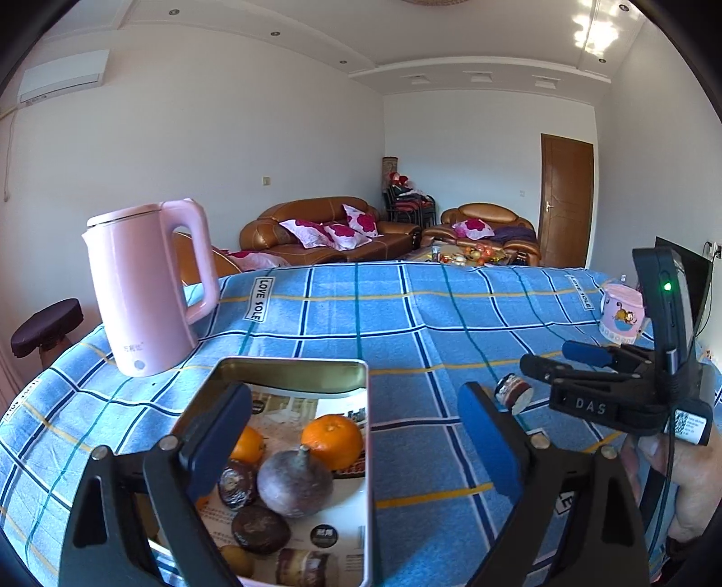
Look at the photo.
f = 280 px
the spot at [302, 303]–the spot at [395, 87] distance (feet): 15.3
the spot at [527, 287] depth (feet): 1.4
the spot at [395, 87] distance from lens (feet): 11.0
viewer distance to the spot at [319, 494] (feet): 0.5
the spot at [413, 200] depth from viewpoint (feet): 12.2
